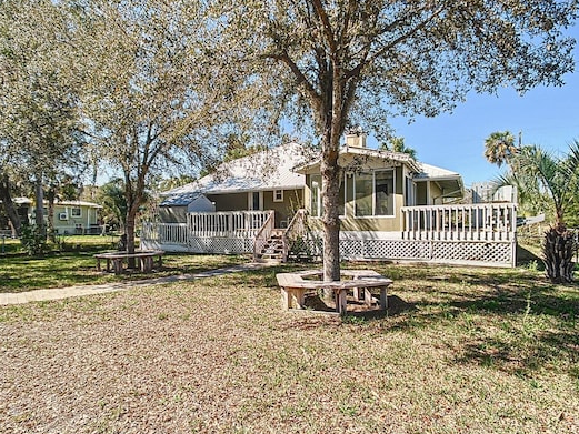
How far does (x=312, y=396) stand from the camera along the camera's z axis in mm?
3557

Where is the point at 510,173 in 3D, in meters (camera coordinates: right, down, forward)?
(6.34, -1.25, 11.09)

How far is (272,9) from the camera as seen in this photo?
6585 millimetres

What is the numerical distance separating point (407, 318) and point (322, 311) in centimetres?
140

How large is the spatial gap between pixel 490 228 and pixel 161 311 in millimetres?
11159

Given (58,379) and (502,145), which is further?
(502,145)

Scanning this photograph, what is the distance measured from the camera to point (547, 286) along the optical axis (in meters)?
9.00

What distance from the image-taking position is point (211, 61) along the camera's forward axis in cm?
620

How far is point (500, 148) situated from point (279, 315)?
3583cm

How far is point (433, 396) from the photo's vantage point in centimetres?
359

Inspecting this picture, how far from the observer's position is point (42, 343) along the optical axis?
5.08 metres

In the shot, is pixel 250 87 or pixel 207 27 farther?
pixel 250 87

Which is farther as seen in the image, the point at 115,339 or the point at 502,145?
the point at 502,145

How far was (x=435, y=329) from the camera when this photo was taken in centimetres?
563

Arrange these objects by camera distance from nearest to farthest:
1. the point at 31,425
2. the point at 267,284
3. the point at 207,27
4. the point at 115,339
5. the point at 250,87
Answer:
1. the point at 31,425
2. the point at 115,339
3. the point at 207,27
4. the point at 250,87
5. the point at 267,284

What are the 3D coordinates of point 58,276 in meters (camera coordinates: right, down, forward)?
(-7.16, 1.86, 11.25)

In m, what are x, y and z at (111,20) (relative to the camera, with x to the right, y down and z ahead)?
(-3.76, -4.16, 7.71)

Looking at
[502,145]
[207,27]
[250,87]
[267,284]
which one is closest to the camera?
[207,27]

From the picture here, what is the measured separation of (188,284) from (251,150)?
173 inches

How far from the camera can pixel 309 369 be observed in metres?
4.20

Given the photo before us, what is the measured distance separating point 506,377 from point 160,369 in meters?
3.72

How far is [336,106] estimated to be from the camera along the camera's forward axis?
666 cm

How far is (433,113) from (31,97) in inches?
441
